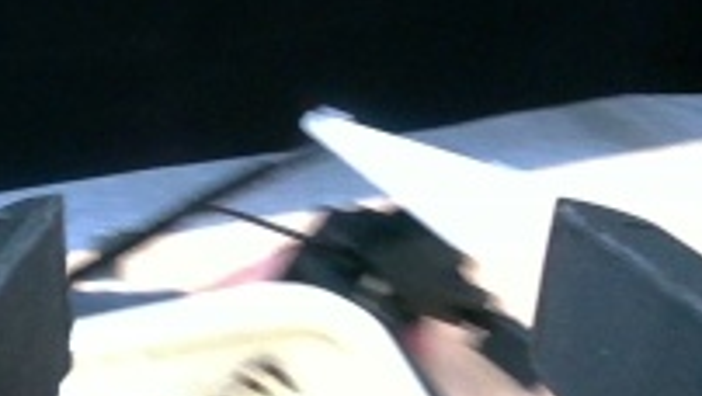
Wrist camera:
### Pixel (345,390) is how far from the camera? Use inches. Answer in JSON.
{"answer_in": 9.4}

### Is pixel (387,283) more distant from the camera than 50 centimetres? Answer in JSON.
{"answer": false}

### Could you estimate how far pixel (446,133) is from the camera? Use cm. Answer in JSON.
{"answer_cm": 144.8}

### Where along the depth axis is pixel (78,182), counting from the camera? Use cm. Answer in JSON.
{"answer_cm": 126.9}

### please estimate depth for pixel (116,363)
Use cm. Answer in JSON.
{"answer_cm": 22.3}

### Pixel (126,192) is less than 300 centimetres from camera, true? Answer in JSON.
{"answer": true}

